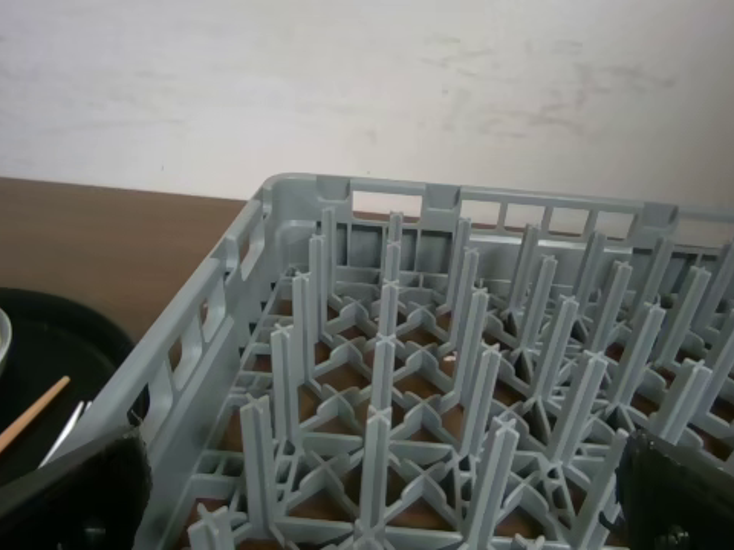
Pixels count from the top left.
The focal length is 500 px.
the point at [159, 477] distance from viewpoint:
229 millimeters
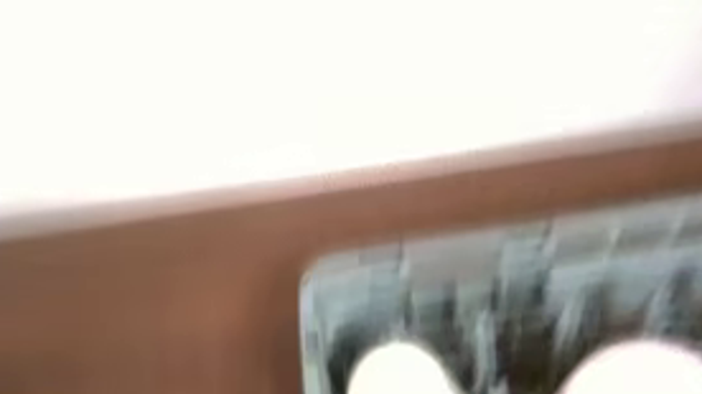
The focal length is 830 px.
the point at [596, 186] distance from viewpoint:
697 millimeters
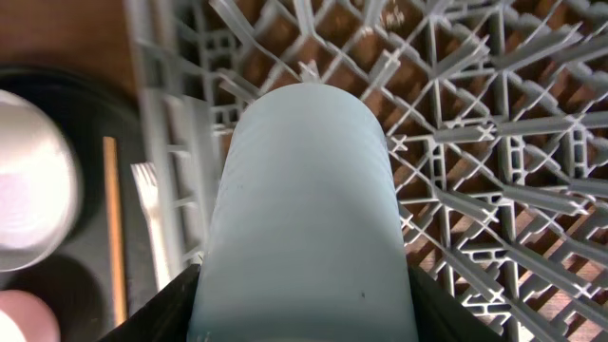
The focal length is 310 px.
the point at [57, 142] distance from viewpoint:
314 millimeters
